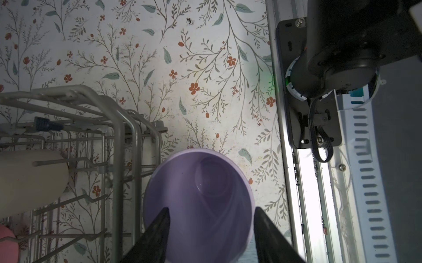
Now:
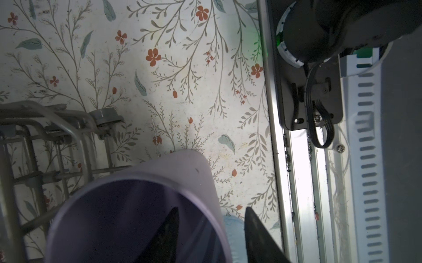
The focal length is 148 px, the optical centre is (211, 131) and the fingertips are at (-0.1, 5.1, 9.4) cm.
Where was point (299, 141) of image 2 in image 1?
[306, 161]
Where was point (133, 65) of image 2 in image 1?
[179, 93]
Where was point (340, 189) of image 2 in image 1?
[345, 204]
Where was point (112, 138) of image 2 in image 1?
[157, 144]
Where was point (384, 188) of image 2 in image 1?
[386, 207]
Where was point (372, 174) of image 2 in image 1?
[374, 193]
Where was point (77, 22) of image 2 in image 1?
[145, 63]
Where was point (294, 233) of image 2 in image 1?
[304, 246]
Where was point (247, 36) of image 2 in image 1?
[263, 77]
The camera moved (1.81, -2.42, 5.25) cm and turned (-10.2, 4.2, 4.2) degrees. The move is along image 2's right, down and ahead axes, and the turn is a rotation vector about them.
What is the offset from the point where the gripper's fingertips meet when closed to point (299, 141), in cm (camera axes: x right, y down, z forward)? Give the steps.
In image 1: (306, 161)
Lens distortion: small, but non-square pixels can throw off triangulation
Estimated depth ~ 18.9 cm
Right of the camera = (x - centre x) * depth / focal length = (299 - 211) * 18.9 / 148 = 11.2 cm
Down from the camera = (y - centre y) * depth / focal length = (141 - 131) * 18.9 / 148 = 1.3 cm
Offset = (right, down, depth) - fingertips = (11.2, 1.3, 18.9) - (-0.1, 5.1, 9.4) = (11.3, -3.8, 9.5) cm
Is that point where the fingertips would close? no
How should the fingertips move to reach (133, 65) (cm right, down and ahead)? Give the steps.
In image 1: (179, 93)
Lens distortion: small
Corrected for the turn = (179, 93) rotated by (10.2, -4.2, -4.2) degrees = (161, 65)
Disparity in x = 161 - 133 = 28 px
Pixels from centre = 161 - 211 = -50 px
Depth = (focal length * move right - pixels from centre * move ahead) / disparity = (148 * 1.81 - (-50) * 5.25) / 28 = (267.88 - (-262.5)) / 28 = 530.38 / 28 = 18.9 cm
Right of the camera ~ -9.9 cm
Down from the camera ~ -7.9 cm
Offset = (right, down, depth) - fingertips = (-9.9, -7.9, 18.9) - (-0.1, 5.1, 9.4) = (-9.8, -13.0, 9.5) cm
Is that point where the fingertips would close? no
